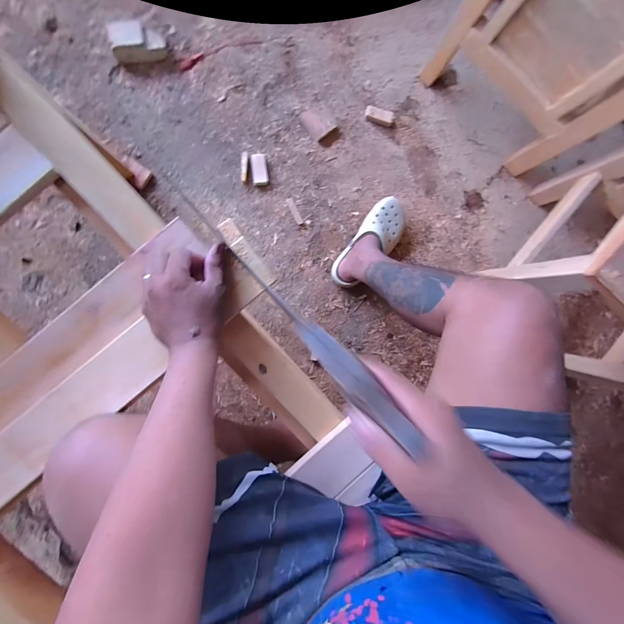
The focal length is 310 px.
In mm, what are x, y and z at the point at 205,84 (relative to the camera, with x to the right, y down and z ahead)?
(-285, -612, 829)

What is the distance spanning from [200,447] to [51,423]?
26.5 cm

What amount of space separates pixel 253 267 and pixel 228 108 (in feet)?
2.175

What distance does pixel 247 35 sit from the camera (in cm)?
83.1

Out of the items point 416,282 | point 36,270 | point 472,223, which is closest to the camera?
point 416,282

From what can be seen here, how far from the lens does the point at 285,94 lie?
84.6 cm

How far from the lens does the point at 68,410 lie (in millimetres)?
408

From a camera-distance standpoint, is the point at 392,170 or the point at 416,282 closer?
the point at 416,282

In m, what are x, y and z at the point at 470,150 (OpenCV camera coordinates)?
(0.461, -0.468, 0.896)

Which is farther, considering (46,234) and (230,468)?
(46,234)

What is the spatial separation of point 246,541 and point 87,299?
362 mm

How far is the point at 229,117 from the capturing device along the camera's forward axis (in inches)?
32.80

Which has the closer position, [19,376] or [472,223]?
[19,376]

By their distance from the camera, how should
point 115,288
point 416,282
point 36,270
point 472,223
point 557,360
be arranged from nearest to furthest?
1. point 557,360
2. point 115,288
3. point 416,282
4. point 36,270
5. point 472,223

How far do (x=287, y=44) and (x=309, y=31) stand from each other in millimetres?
72

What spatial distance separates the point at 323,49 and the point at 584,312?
110.9 cm

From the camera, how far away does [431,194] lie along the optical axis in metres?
0.925

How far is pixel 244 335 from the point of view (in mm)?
452

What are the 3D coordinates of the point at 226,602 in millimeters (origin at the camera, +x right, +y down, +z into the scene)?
(-85, 289, 307)

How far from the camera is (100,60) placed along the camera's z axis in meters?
0.789

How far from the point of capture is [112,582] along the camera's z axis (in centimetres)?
20.3

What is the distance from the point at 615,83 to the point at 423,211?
0.430 metres

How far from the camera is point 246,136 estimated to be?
2.738 feet
